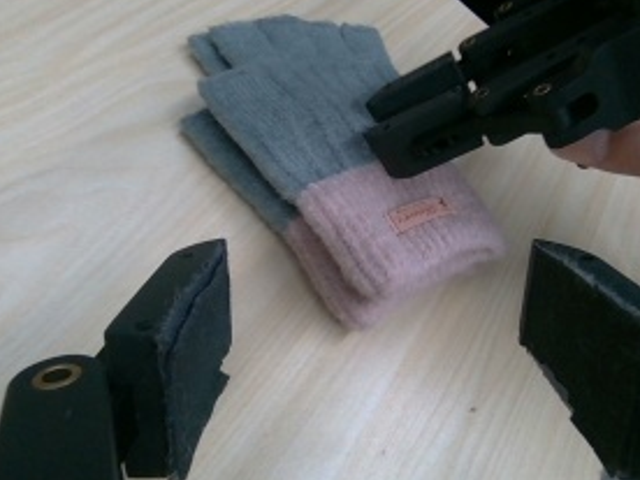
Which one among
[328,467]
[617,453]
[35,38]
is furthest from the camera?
[35,38]

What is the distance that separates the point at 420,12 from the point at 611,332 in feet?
1.00

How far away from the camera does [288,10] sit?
0.28 m

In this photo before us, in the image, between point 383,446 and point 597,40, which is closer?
point 597,40

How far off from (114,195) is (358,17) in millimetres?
188

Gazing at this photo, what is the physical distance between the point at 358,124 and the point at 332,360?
0.10 meters

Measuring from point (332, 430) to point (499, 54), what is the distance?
160 mm

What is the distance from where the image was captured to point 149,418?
71 millimetres

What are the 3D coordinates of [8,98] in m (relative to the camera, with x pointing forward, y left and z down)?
(0.193, 0.118, -0.054)

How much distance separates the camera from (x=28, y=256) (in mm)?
171

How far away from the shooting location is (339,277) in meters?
0.19

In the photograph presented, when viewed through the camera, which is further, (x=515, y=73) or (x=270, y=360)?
(x=270, y=360)

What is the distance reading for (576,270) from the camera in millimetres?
82

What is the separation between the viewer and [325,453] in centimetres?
17.8

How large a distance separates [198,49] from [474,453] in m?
0.21

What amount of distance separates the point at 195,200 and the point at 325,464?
0.11 metres

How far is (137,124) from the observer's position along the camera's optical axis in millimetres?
210

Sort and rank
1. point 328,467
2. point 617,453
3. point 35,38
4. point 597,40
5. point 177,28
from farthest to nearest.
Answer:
1. point 177,28
2. point 35,38
3. point 328,467
4. point 597,40
5. point 617,453

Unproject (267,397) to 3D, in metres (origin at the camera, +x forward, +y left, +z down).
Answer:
(0.179, 0.018, 0.056)

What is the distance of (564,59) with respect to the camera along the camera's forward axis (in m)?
0.15

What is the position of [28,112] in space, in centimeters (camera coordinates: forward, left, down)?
(19.4, 11.1, -4.9)

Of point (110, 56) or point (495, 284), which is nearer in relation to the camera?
point (110, 56)

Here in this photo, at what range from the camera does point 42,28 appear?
213mm
